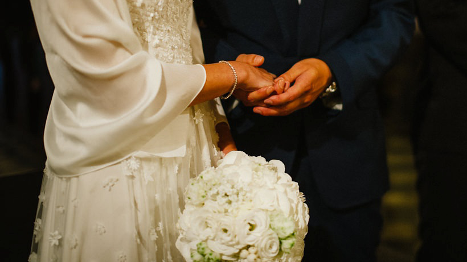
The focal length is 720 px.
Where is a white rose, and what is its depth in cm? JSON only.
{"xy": [251, 226], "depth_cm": 122.7}
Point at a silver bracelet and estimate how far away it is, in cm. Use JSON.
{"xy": [234, 81], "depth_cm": 139.6}
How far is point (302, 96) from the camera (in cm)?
148.3
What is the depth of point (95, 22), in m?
1.24
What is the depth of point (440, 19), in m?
1.84
